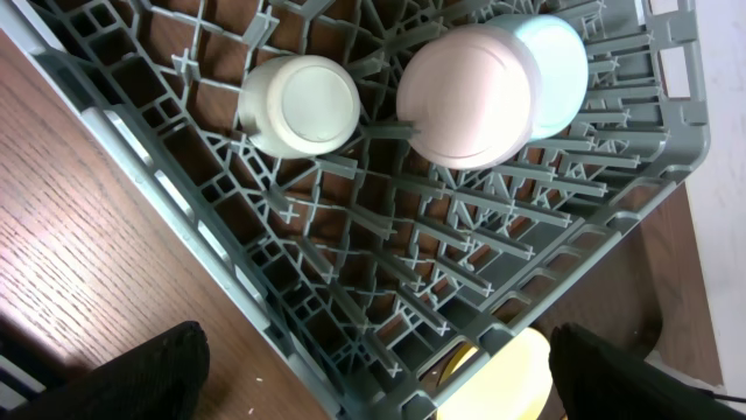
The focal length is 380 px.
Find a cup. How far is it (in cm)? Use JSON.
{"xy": [298, 98], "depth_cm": 22.3}
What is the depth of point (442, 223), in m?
0.41
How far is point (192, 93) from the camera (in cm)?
29.0
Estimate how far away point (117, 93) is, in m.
0.26
